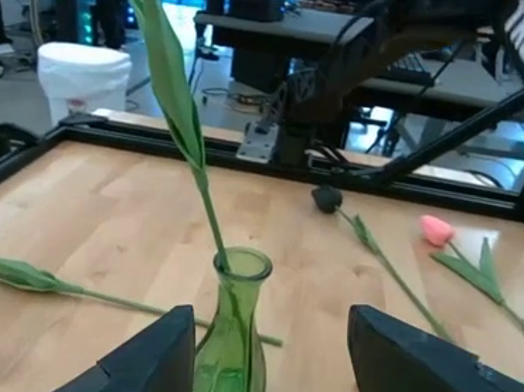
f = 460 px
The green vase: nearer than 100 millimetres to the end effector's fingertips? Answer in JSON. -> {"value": false}
